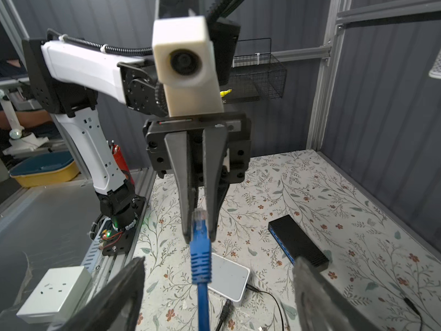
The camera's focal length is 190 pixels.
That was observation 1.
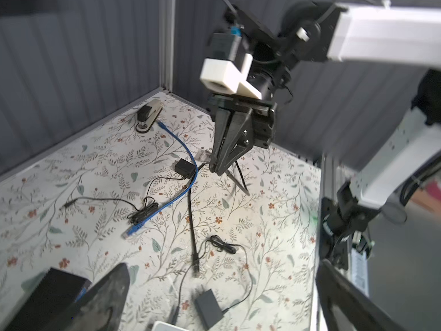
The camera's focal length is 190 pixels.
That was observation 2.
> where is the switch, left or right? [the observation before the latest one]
right
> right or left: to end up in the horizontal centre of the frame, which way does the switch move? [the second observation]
right
